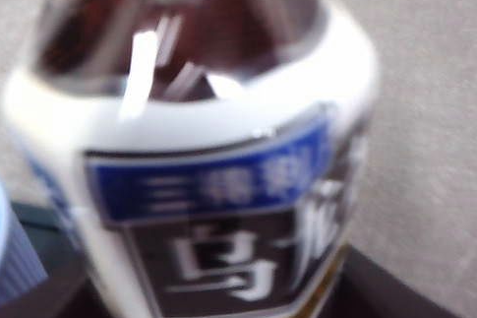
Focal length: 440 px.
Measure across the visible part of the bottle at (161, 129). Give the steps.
Real size ≈ 24.8 cm
Edge pixels: (4, 100), (359, 167)
Size in the image = sqrt((359 - 4)^2 + (167 - 100)^2) = 361 px
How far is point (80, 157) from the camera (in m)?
0.066
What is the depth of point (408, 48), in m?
0.328
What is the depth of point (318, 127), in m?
0.198
